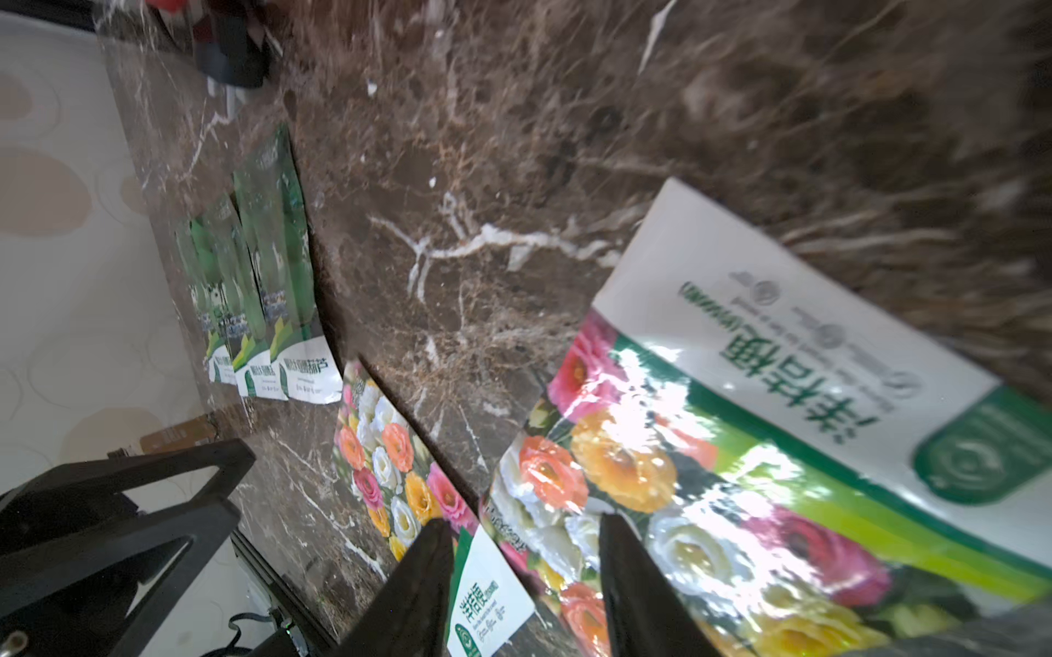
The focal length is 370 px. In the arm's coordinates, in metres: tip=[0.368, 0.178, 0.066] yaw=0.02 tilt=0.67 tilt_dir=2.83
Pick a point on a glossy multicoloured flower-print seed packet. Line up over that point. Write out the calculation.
Glossy multicoloured flower-print seed packet: pixel (819, 466)
Spot straight below the gripper: (611, 442)
Error right in the picture ≈ 0.058 m
Error up in the picture ≈ 0.015 m (measured parallel to the ground, though from here the point appears below the landing spot)
Picture right, in the arm's axes = (cos(yaw), sin(yaw)) = (cos(0.02), sin(0.02)) = (1.000, 0.020)
Picture up, in the arm's axes = (-sin(yaw), cos(yaw)) = (-0.020, 1.000)
Move = error right × picture right + error up × picture up = 0.058 × (1.000, 0.020) + 0.015 × (-0.020, 1.000) = (0.058, 0.016) m
Goal = tip + move = (0.368, 0.178) + (0.058, 0.016) = (0.426, 0.194) m
Length of the move = √(0.058² + 0.016²) = 0.060 m
Lined up before moving (within 0.02 m)? 0.060 ≥ 0.02, so no
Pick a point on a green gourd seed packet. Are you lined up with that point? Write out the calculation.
Green gourd seed packet: pixel (268, 190)
Spot straight below the gripper: (611, 442)
Error right in the picture ≈ -0.264 m
Error up in the picture ≈ 0.092 m
Picture right, in the arm's axes = (cos(yaw), sin(yaw)) = (cos(0.02), sin(0.02)) = (1.000, 0.020)
Picture up, in the arm's axes = (-sin(yaw), cos(yaw)) = (-0.020, 1.000)
Move = error right × picture right + error up × picture up = -0.264 × (1.000, 0.020) + 0.092 × (-0.020, 1.000) = (-0.266, 0.087) m
Goal = tip + move = (0.368, 0.178) + (-0.266, 0.087) = (0.102, 0.265) m
Length of the move = √((-0.266)² + 0.087²) = 0.280 m
Lined up (within 0.02 m)? 0.280 ≥ 0.02, so no
